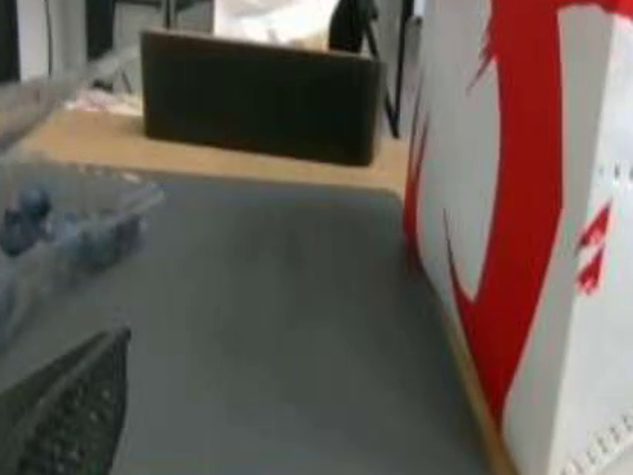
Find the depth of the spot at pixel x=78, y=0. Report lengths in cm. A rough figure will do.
140
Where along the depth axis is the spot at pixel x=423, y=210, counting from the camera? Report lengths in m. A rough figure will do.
0.39
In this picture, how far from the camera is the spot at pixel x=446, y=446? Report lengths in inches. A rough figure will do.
11
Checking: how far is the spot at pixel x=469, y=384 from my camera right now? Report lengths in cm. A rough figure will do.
32
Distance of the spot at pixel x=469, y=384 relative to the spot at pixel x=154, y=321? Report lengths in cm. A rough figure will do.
15
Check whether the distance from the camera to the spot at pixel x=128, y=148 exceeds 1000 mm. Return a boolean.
False
